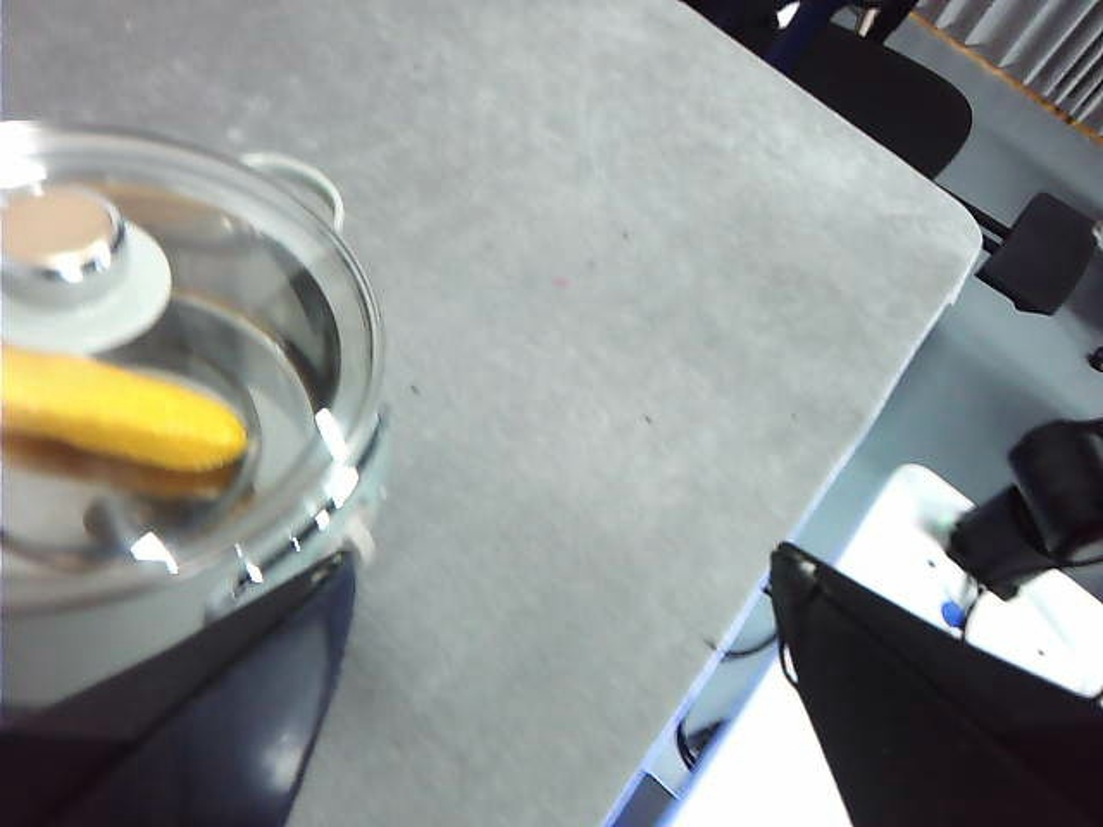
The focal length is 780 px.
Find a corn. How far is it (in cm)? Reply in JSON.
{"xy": [93, 405], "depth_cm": 31.3}
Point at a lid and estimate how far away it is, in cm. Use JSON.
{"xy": [219, 300], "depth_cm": 42.9}
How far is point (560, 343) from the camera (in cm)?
57.2
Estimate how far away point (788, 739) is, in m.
0.460
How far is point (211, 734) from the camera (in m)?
0.087
